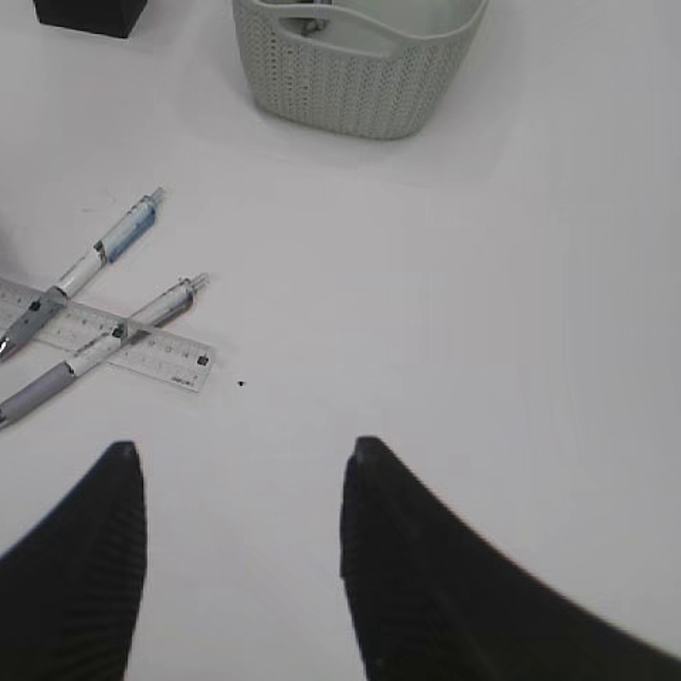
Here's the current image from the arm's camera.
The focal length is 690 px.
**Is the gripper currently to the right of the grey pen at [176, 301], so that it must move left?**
Yes.

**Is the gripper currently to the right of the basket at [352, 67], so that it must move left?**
No.

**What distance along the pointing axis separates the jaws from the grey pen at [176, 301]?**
26.3 centimetres.

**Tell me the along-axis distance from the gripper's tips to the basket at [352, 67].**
33.4 centimetres.

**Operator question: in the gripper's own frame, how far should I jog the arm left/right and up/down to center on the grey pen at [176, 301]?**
Left 3.1 centimetres and down 8.4 centimetres.

